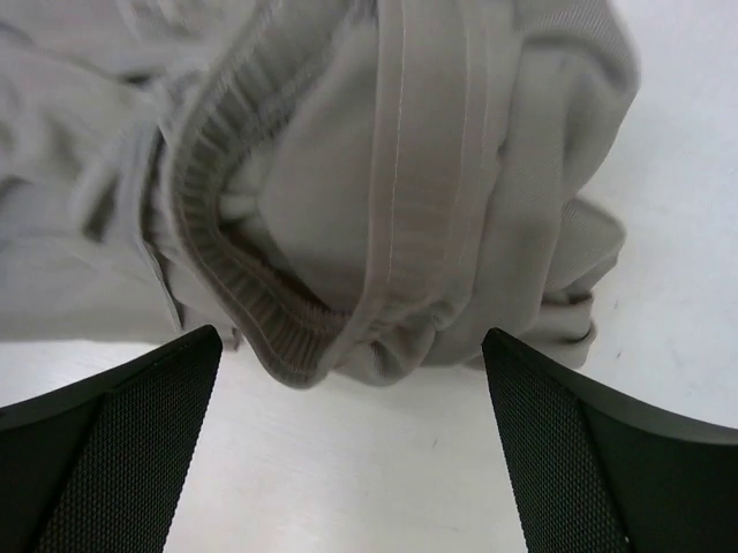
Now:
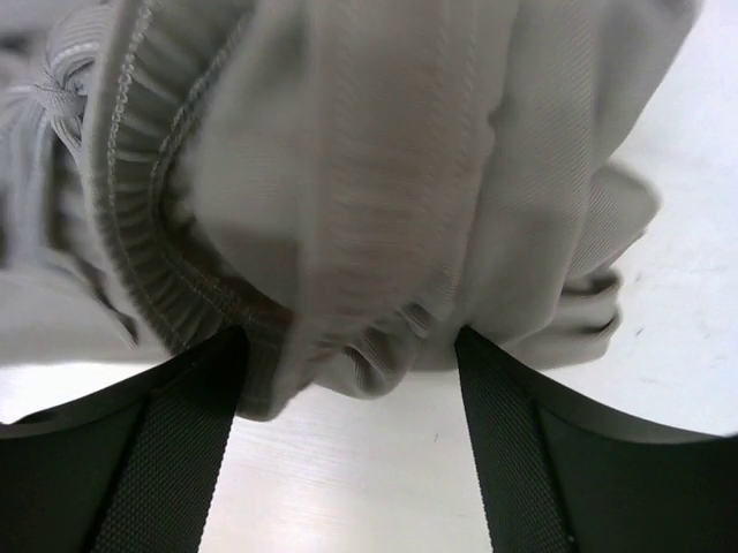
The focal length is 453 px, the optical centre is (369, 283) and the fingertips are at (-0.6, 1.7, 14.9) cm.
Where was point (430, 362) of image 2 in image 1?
[438, 356]
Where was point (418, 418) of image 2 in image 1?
[418, 420]
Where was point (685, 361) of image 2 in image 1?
[661, 385]
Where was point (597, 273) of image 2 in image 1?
[575, 290]
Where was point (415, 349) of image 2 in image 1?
[430, 342]
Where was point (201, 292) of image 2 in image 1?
[262, 280]
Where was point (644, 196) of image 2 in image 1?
[612, 228]
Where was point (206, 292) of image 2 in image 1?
[266, 280]
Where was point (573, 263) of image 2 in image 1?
[552, 277]
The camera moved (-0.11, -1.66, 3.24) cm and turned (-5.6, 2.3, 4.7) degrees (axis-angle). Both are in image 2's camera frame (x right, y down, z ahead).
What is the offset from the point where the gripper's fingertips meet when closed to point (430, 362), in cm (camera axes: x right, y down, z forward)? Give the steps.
In image 1: (438, 356)
Lens distortion: small
With the camera's turn undone = (438, 356) rotated by (5.6, -2.3, -4.7) degrees = (423, 306)
Disparity in y = 306 - 362 = -56 px
Pixels from centre = 306 - 283 = 23 px
Depth = (focal length × move down - pixels from centre × move ahead) / disparity = (453 × (-1.66) - 23 × 3.24) / (-56) = (-751.98 - 74.52) / (-56) = -826.5 / (-56) = 14.8 cm
Right of the camera = (x - centre x) × depth / focal length = (430 - 369) × 14.8 / 453 = 2.0 cm
Down from the camera = (y - centre y) × depth / focal length = (362 - 283) × 14.8 / 453 = 2.6 cm
Offset = (right, down, depth) - fingertips = (2.0, 2.6, 14.8) - (-0.6, 1.7, 14.9) = (2.6, 0.9, -0.1) cm
Between the fingers? maybe
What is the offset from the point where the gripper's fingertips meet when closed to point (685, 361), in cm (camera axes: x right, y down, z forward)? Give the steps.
In image 1: (661, 385)
Lens distortion: small
With the camera's turn undone = (661, 385) rotated by (5.6, -2.3, -4.7) degrees = (637, 315)
Disparity in x = 637 - 685 = -48 px
Pixels from centre = 637 - 369 = 268 px
Depth = (focal length × move right - pixels from centre × move ahead) / disparity = (453 × (-0.11) - 268 × 3.24) / (-48) = (-49.83 - 868.32) / (-48) = -918.15 / (-48) = 19.1 cm
Right of the camera ≈ 13.5 cm
Down from the camera ≈ 3.3 cm
Offset = (right, down, depth) - fingertips = (13.5, 3.3, 19.1) - (-0.6, 1.7, 14.9) = (14.1, 1.6, 4.2) cm
Between the fingers? no
